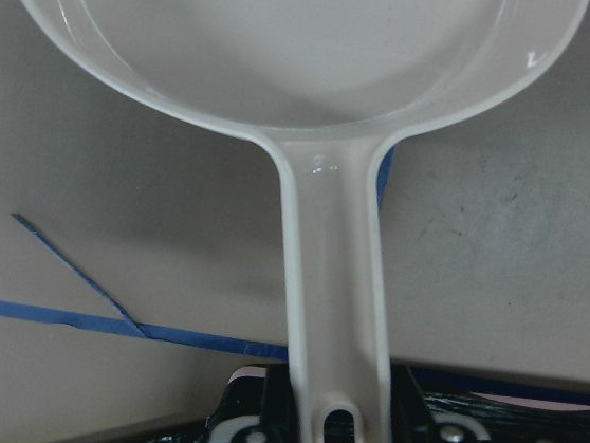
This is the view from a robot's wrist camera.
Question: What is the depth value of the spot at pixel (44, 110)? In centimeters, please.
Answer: 27.4 centimeters

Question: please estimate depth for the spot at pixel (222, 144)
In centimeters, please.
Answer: 28.1 centimeters

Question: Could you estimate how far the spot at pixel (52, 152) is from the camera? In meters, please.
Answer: 0.278 meters

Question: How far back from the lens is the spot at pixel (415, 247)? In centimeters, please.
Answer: 29.5 centimeters

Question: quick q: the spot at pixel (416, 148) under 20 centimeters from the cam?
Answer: no

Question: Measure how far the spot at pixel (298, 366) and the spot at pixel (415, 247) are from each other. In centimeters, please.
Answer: 17.7 centimeters

